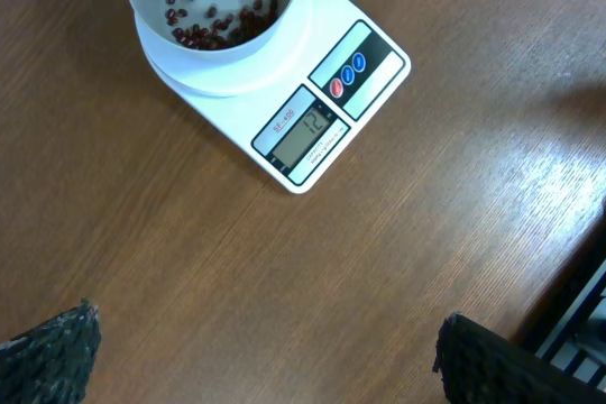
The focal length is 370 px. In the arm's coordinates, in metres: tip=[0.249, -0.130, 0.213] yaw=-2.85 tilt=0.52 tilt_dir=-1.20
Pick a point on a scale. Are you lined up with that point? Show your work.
Scale: pixel (292, 99)
Going straight down, the gripper lands at: (285, 257)
Offset right in the image: about 0.005 m
Offset up in the image: about 0.132 m
Image right, in the arm's axes = (cos(yaw), sin(yaw)) = (cos(-2.85), sin(-2.85)) = (-0.958, -0.287)
Image up, in the arm's axes = (-sin(yaw), cos(yaw)) = (0.287, -0.958)
Move = offset right * image right + offset up * image up = 0.005 * (-0.958, -0.287) + 0.132 * (0.287, -0.958) = (0.033, -0.128) m
Goal = tip + move = (0.249, -0.130) + (0.033, -0.128) = (0.282, -0.258) m
Distance to move = sqrt(0.033^2 + (-0.128)^2) = 0.132 m
Lined up (within 0.02 m)? 0.132 >= 0.02, so no
